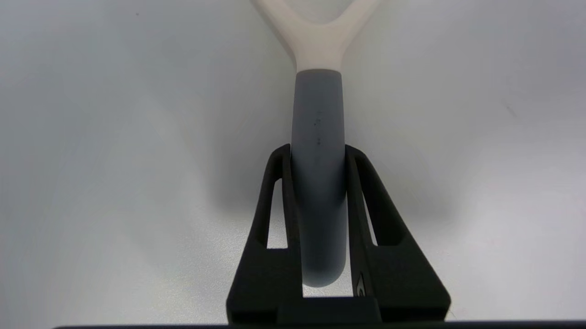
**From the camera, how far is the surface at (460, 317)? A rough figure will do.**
5in.

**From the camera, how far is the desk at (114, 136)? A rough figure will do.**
5in.

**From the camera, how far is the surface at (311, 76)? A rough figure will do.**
4in.

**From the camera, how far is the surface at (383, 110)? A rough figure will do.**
5in.

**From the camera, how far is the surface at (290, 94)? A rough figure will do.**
5in.

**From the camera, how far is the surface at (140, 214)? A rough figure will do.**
6in.

